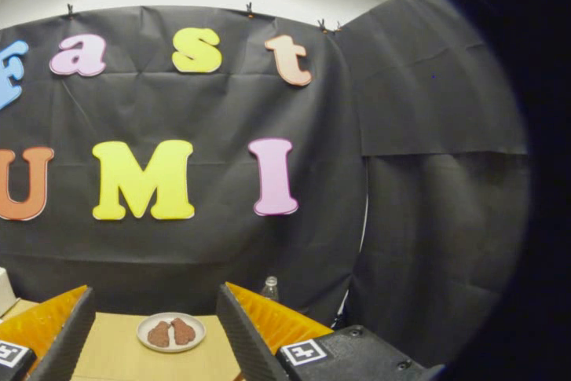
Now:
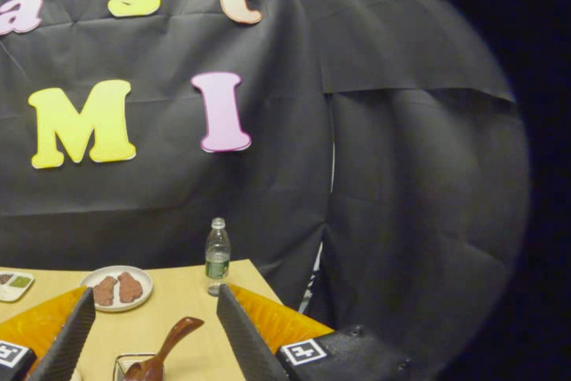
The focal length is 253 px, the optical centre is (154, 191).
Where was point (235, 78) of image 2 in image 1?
[287, 144]
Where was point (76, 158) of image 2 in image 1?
[137, 213]
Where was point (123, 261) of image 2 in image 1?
[175, 309]
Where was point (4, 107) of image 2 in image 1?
[66, 153]
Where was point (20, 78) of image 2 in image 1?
[84, 126]
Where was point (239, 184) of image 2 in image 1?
[282, 241]
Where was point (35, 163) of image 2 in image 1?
[96, 214]
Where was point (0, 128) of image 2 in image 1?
[61, 174]
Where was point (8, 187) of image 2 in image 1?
[65, 232]
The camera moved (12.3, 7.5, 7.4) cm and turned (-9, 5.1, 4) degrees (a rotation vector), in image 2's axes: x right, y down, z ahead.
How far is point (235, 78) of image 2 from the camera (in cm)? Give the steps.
In image 1: (287, 144)
Lens distortion: too large to triangulate
Depth by eye ≈ 74.8 cm
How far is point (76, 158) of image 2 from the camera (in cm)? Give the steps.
In image 1: (137, 213)
Lens distortion: too large to triangulate
Depth by eye ≈ 78.2 cm
